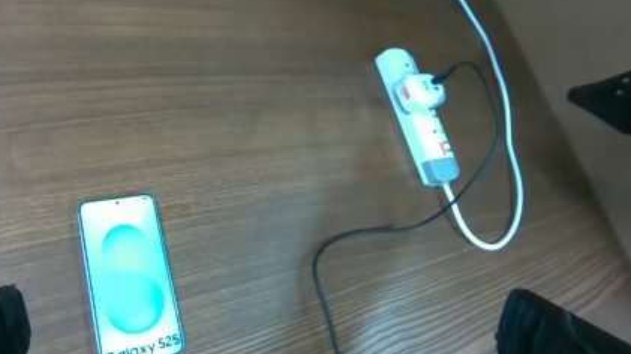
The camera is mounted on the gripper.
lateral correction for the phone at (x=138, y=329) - left
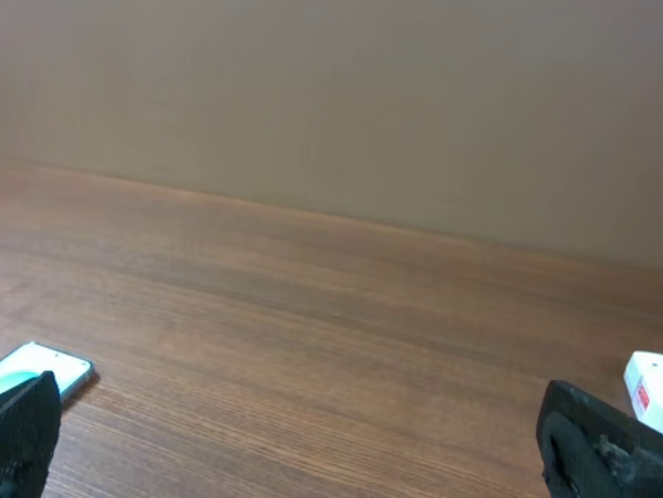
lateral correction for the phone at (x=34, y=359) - left
